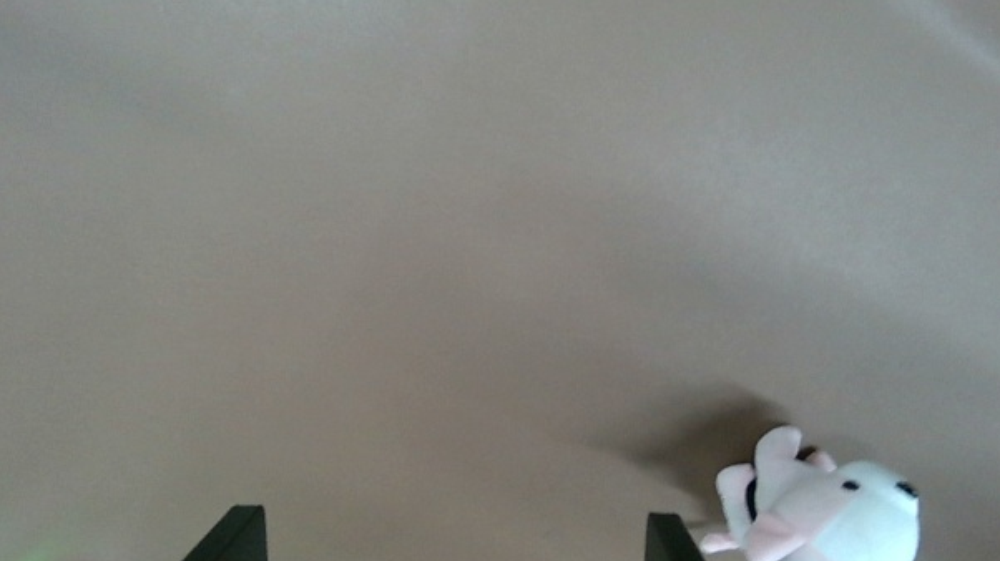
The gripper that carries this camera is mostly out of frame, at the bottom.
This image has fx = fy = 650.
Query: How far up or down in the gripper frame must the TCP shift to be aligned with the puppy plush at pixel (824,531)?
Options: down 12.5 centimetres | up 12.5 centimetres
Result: down 12.5 centimetres
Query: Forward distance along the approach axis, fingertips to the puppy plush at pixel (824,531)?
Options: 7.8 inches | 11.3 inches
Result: 11.3 inches
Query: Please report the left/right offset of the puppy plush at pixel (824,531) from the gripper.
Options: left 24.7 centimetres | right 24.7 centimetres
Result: right 24.7 centimetres
